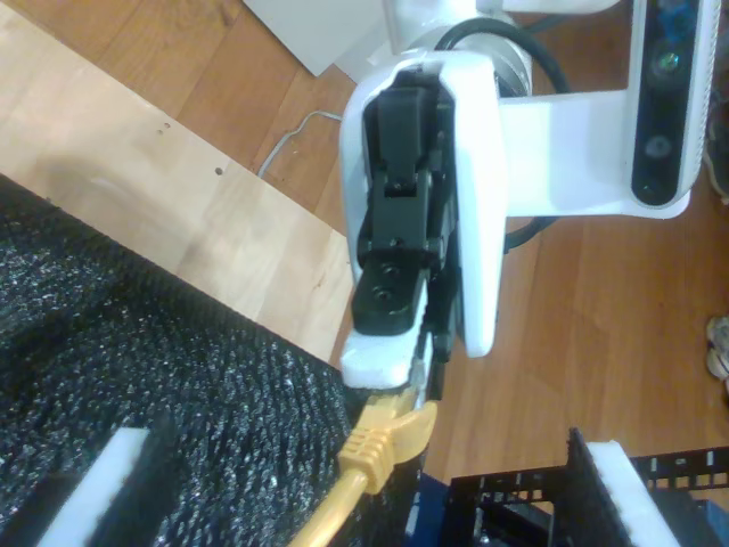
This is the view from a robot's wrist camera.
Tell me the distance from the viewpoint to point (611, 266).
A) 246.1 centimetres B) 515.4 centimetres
A
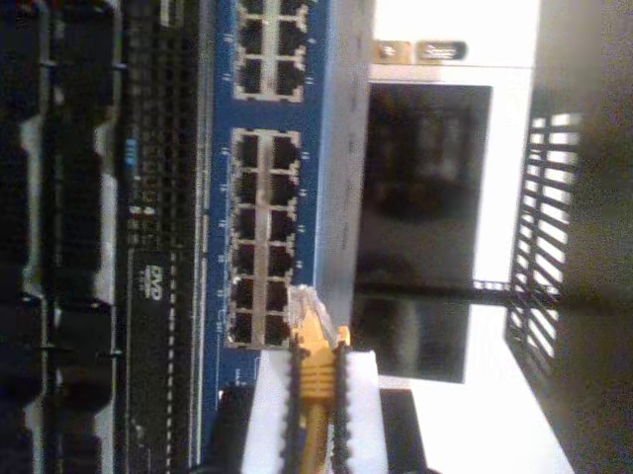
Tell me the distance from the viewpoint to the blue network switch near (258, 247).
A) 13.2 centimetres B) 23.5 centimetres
B
